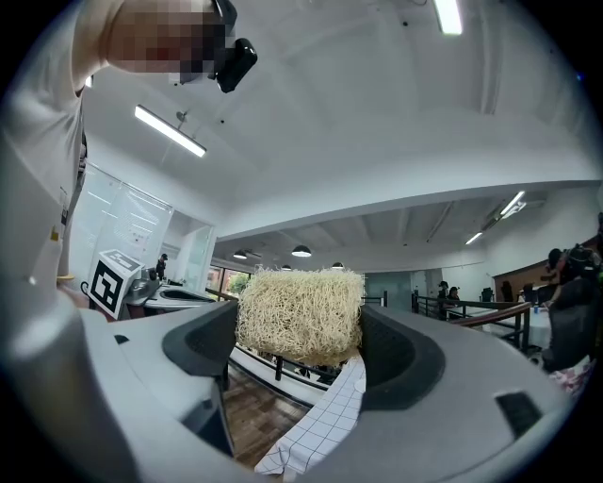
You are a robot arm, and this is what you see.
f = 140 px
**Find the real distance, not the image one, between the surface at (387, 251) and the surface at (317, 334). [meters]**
7.01

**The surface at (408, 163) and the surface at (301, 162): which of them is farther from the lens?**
surface at (301, 162)

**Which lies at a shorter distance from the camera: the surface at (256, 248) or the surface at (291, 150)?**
surface at (291, 150)

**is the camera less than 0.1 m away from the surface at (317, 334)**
Yes.

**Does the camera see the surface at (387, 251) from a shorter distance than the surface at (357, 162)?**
No.

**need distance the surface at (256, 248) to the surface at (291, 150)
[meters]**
5.31

